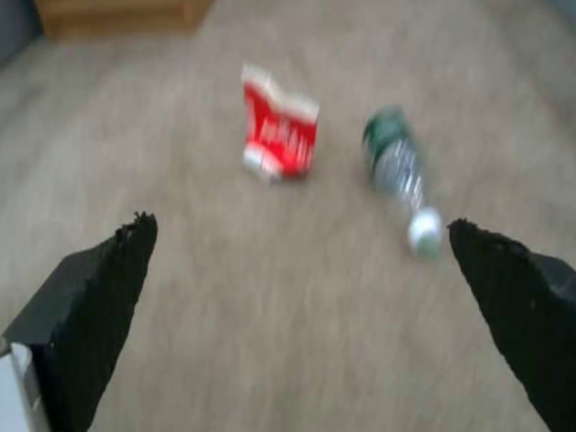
Measured from the camera, pixel (566,390) is 8.1 cm away.
Pixel (100,128) lies at roughly 58.4 cm from the camera.
The offset in depth of pixel (352,38) relative to pixel (223,369) is 40.4 cm.
Looking through the camera, pixel (361,360) is about 31.8 cm away.
Measured from the camera, pixel (380,155) is 43.9 cm away.
The image puts pixel (63,149) at a depth of 55.2 cm.
Between pixel (566,390) and pixel (223,369), the distance is 27.8 cm.
